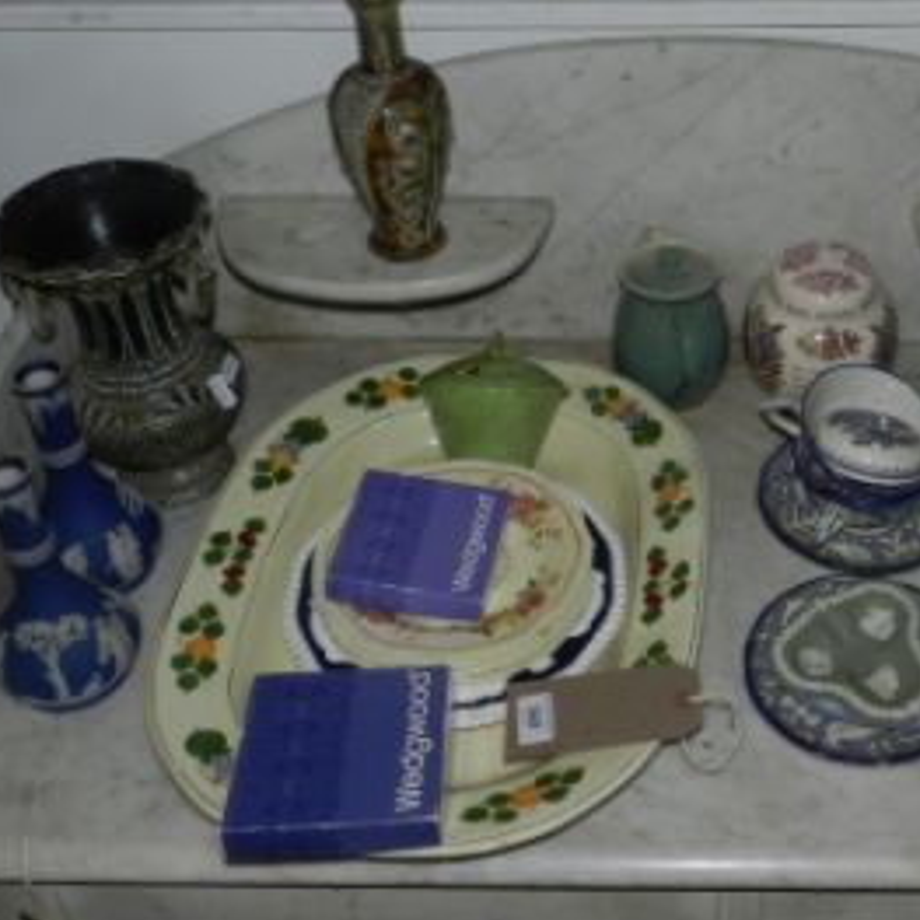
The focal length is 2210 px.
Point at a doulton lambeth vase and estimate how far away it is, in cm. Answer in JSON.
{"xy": [131, 316], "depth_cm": 146.0}
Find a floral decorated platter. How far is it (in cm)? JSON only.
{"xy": [589, 624], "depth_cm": 145.5}
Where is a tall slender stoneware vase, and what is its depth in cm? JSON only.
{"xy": [390, 113], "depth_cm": 151.0}
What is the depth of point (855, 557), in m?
1.487
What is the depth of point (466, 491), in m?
1.493
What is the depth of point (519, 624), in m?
1.440
